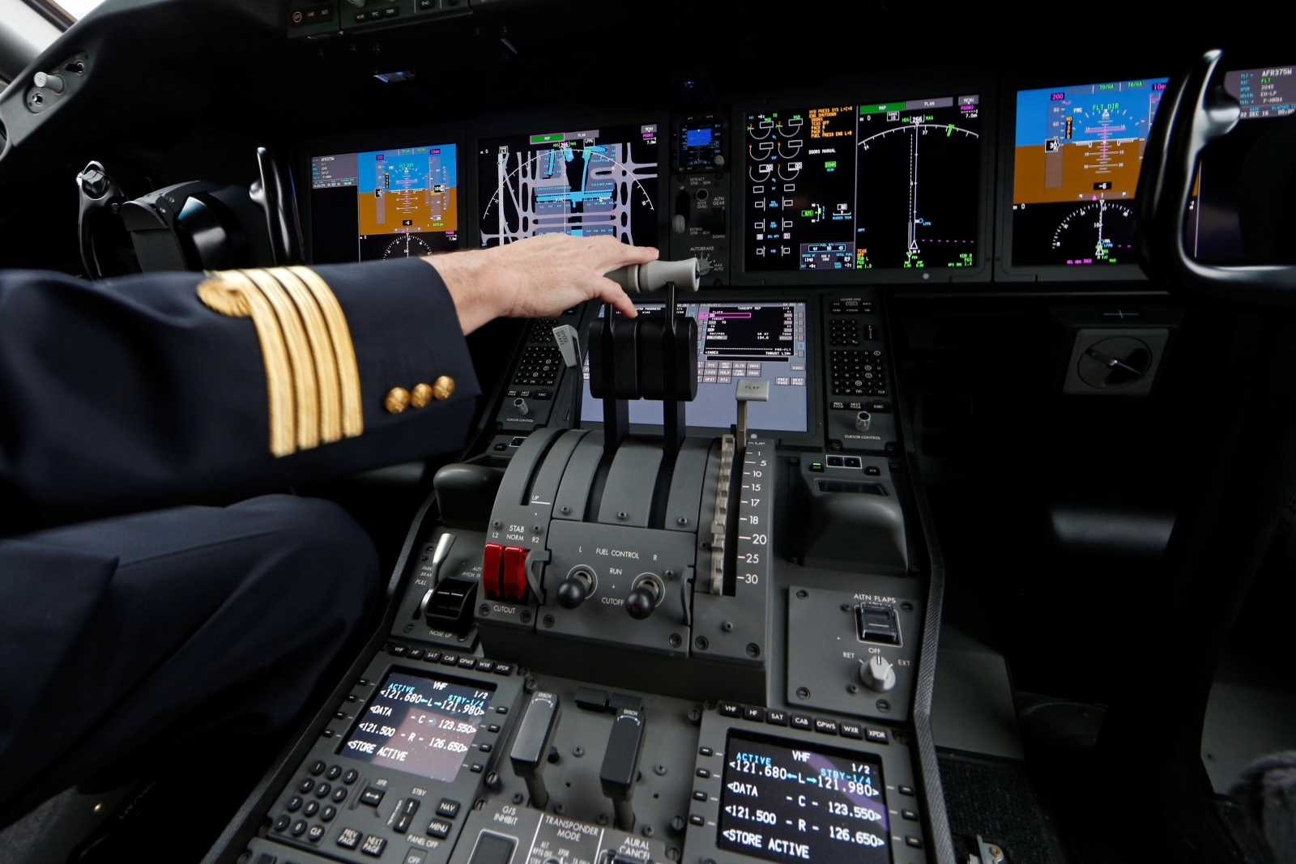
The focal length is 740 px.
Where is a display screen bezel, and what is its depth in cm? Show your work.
Location: (871, 96)
Edges: (731, 220), (995, 142)
Size in pixels = sqrt((995 - 731)^2 + (220 - 142)^2) = 275 px
Real size ≈ 36.6 cm
Depth = focal length * real size / size in pixels = 740 * 36.6 / 275 = 98.5 cm
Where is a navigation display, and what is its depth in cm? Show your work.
Location: (863, 184)
Edges: (747, 200), (980, 171)
Size in pixels = sqrt((980 - 747)^2 + (200 - 171)^2) = 235 px
Real size ≈ 31.5 cm
Depth = focal length * real size / size in pixels = 740 * 31.5 / 235 = 99.2 cm
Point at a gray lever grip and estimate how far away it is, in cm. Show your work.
Location: (658, 276)
Edges: (608, 278), (700, 272)
Size in pixels = sqrt((700 - 608)^2 + (278 - 272)^2) = 92 px
Real size ≈ 8.4 cm
Depth = focal length * real size / size in pixels = 740 * 8.4 / 92 = 67.6 cm
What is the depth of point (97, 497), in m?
0.426
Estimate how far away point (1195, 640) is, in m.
0.586
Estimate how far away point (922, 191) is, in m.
0.979
